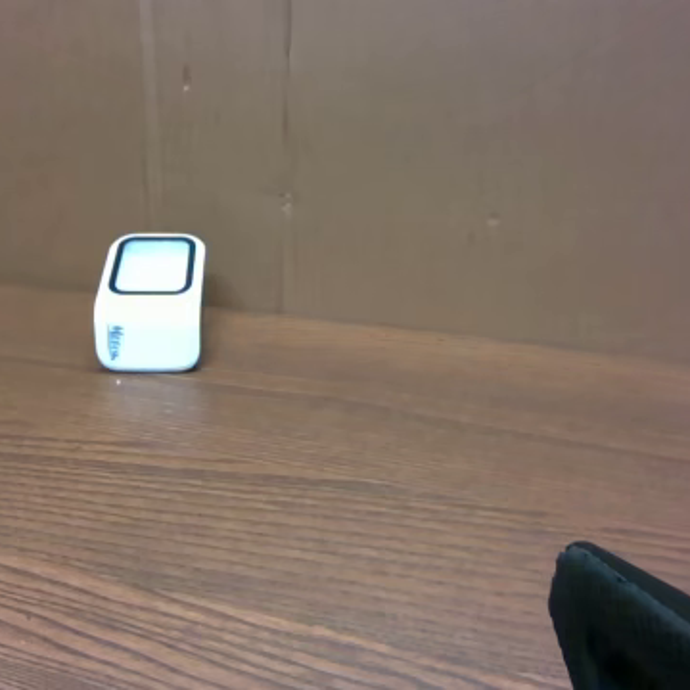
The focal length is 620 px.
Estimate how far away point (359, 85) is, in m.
0.547
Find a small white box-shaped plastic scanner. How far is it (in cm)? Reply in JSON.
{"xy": [150, 296], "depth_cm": 52.4}
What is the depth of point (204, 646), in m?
0.291
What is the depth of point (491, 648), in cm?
29.1
